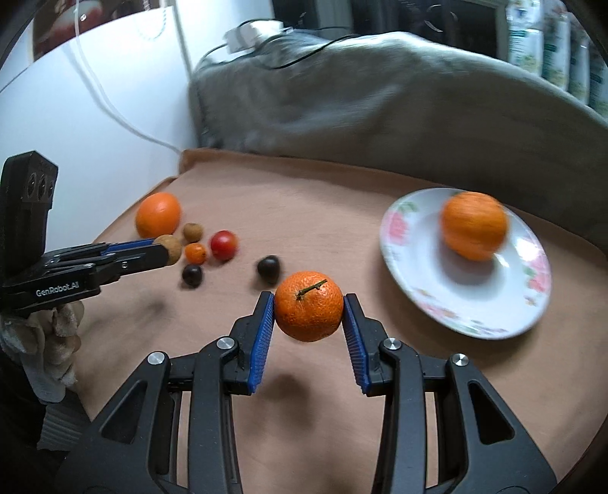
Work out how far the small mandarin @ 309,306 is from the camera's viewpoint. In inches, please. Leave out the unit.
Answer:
4.1
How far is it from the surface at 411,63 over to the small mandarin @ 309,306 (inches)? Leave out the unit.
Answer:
10.0
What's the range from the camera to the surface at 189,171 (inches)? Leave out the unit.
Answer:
16.6
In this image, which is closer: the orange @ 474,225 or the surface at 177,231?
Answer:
orange @ 474,225
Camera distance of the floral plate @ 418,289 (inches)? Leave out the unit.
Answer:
6.2
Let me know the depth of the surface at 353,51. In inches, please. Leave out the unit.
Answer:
8.0
